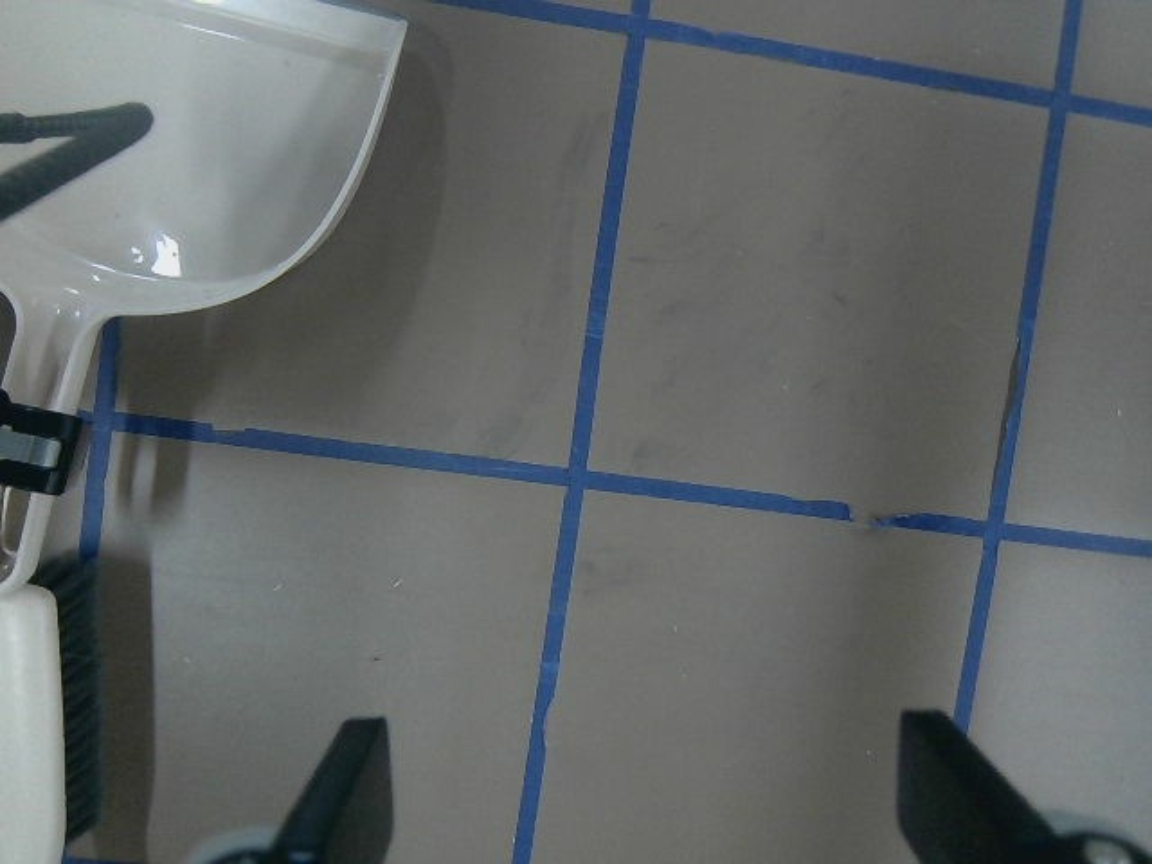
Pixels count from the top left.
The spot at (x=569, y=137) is 0.0 centimetres above the work surface.
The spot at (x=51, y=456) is 9.6 centimetres above the work surface.
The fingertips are 28.6 centimetres off the work surface.
